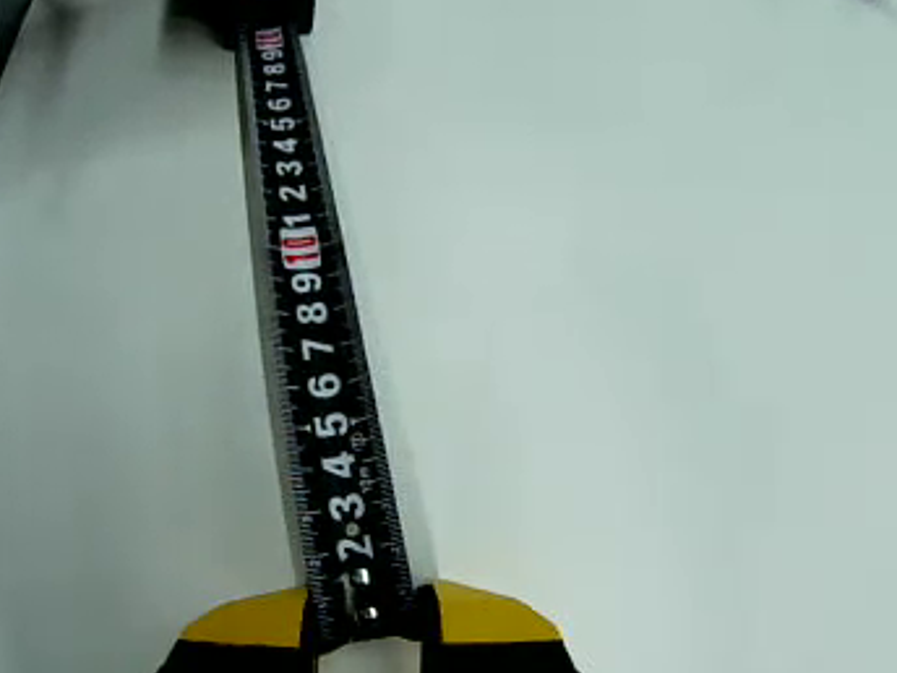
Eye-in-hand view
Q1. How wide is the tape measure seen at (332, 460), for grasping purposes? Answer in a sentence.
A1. The tape measure seen at (332, 460) measures 24 mm across.

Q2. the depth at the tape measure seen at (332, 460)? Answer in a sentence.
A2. The tape measure seen at (332, 460) appears at a camera distance of 118 mm.

